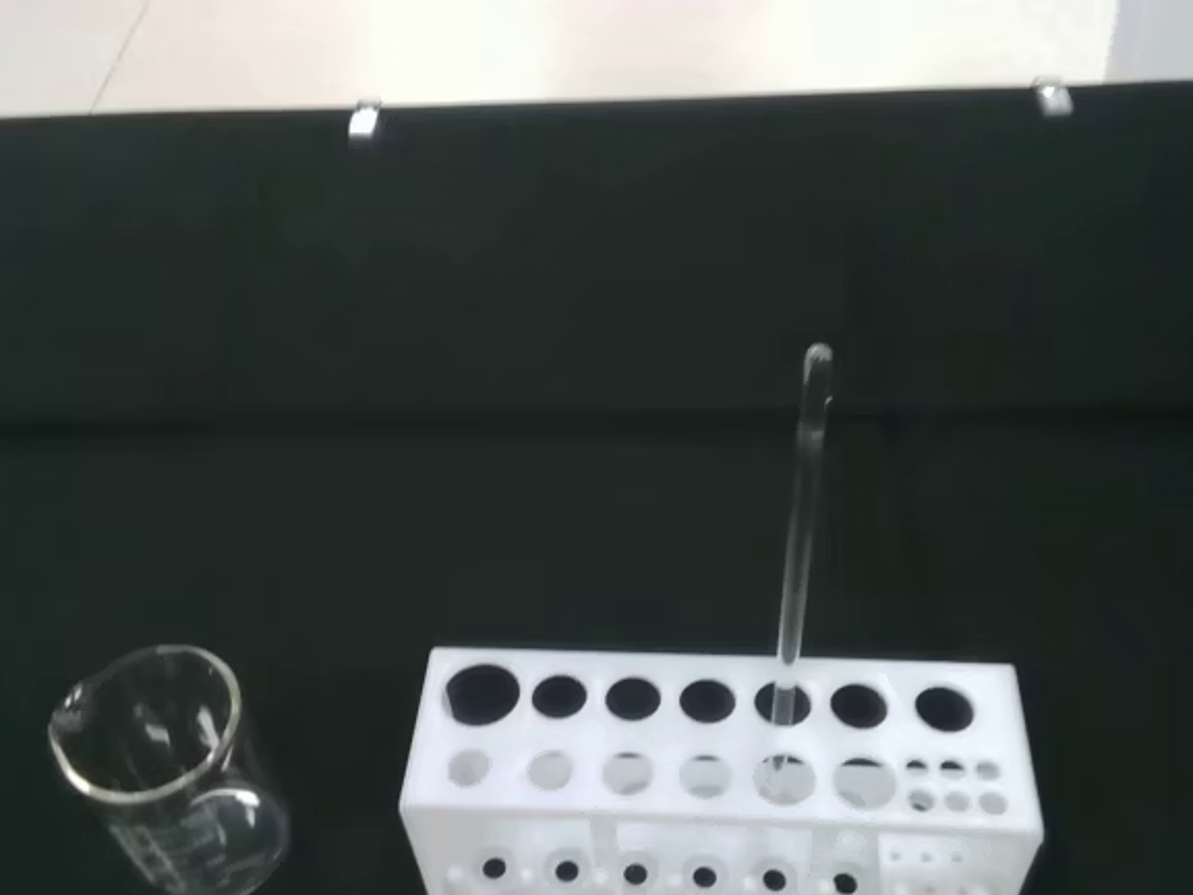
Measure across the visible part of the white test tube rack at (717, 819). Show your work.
Physical span ≈ 22.6 cm
Opposite edges: (402, 816), (1042, 833)
Apparent span = √((1042 - 402)² + (833 - 816)²) = 640 px
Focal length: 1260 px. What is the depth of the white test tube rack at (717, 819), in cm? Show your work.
Distance = focal length · physical span / apparent span = 1260 · 22.6 / 640 = 44.5 cm
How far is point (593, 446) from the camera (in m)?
0.70
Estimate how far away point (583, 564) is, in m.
0.65
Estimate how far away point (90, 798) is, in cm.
46.0
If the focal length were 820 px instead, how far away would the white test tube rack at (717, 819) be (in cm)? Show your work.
Distance = focal length · physical span / apparent span = 820 · 22.6 / 640 = 29.0 cm
